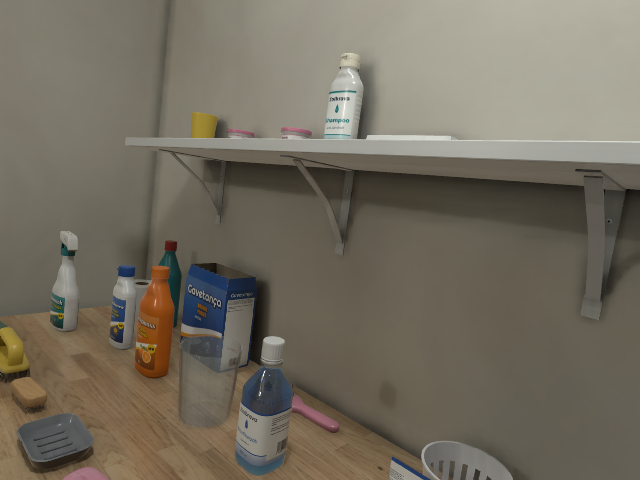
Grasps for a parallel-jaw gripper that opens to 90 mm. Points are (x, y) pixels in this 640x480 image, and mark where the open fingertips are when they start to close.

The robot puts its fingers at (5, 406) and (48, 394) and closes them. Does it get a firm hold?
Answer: Yes

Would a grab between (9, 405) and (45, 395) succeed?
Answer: Yes

